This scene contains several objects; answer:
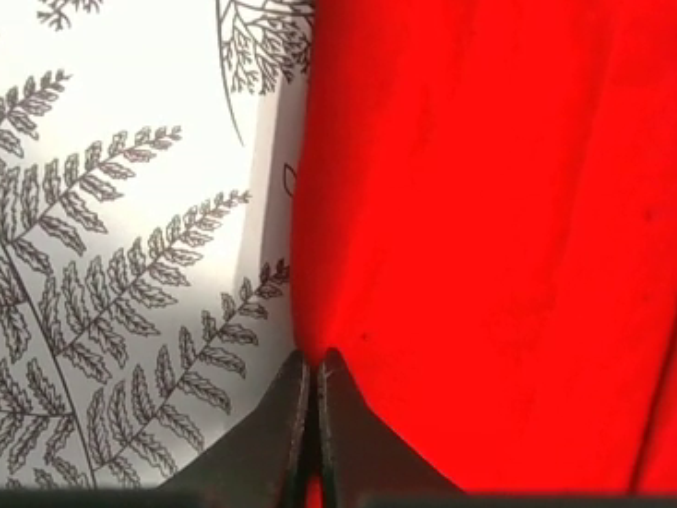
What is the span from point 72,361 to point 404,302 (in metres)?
0.07

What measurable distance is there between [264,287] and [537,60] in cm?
7.9

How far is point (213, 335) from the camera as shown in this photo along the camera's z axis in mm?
139

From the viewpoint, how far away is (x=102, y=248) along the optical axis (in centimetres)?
12.3

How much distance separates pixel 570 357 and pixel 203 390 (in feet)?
0.35

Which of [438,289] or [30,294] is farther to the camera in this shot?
[438,289]

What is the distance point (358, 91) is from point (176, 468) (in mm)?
81

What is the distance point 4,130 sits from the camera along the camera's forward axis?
4.34 inches

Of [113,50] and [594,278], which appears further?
[594,278]

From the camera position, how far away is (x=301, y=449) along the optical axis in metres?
0.09

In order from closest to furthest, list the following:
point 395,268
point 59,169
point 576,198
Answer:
point 59,169 < point 395,268 < point 576,198

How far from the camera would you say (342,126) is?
134 millimetres

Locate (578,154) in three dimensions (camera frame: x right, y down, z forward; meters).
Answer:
(0.058, -0.024, 0.176)

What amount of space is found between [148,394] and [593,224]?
119 millimetres

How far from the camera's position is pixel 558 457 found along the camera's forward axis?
8.07 inches

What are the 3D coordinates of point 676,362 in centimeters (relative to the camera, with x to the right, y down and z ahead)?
(10.4, 3.4, 22.4)

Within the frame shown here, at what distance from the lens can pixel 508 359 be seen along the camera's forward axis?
0.18m

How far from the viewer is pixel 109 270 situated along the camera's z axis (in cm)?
12.5

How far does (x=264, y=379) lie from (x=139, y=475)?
3.1 centimetres

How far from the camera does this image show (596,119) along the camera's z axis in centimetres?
17.8

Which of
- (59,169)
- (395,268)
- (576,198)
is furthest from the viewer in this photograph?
(576,198)

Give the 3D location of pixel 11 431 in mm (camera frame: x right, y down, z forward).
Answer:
(-56, 30, 122)
